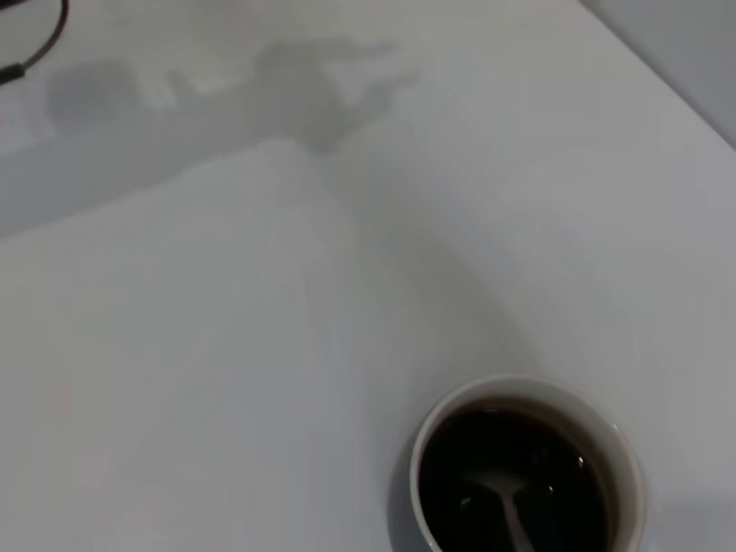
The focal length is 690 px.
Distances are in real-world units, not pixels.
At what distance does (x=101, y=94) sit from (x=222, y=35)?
84 millimetres

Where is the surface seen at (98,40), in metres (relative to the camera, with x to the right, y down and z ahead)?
(-0.173, -0.148, 0.439)

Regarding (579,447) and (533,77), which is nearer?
(579,447)

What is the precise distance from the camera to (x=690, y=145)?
0.410 m

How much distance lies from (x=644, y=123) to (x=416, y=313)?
18.7cm

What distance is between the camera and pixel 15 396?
1.082 feet

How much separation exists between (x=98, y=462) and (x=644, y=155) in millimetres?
332

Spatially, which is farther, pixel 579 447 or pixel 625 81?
pixel 625 81

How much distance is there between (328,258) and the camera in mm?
369

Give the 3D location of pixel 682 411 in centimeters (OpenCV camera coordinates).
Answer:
(14.7, 6.4, 33.7)

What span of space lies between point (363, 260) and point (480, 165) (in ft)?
0.301

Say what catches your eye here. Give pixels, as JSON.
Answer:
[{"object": "cup", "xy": [437, 442]}]

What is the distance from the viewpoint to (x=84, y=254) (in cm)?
36.6

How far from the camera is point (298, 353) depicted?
0.343 metres

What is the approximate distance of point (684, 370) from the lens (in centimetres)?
34.6

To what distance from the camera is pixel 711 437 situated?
332mm

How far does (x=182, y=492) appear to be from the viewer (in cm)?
31.2
